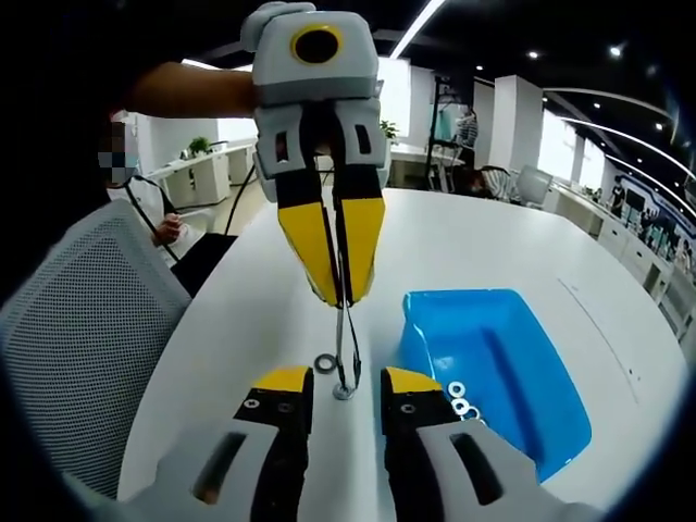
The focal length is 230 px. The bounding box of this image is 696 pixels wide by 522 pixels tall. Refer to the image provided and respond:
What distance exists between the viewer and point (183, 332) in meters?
0.188

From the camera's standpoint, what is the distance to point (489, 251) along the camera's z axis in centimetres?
35.6

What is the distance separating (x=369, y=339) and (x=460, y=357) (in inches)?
3.45

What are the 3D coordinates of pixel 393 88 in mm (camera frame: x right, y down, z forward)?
(779, -3177, 3169)

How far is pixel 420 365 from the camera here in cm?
14.0

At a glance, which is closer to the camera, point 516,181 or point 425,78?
point 516,181

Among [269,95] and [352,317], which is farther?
[352,317]

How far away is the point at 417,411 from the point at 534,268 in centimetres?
39.7

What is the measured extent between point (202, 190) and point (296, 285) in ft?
11.340

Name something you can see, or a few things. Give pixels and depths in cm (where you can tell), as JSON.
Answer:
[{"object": "thin metal tweezers", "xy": [345, 327]}, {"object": "small silver washer", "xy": [345, 392], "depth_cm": 15.8}]

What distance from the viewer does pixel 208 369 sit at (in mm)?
159

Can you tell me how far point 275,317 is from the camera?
222 mm

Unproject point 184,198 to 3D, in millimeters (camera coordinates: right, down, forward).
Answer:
(-2601, -1059, 2820)

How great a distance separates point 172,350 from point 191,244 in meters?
0.700

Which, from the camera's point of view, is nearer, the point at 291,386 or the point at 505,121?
the point at 291,386

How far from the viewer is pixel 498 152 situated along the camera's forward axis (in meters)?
3.070

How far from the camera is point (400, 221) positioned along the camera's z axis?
0.441m

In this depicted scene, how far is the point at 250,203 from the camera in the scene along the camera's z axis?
2.784 meters
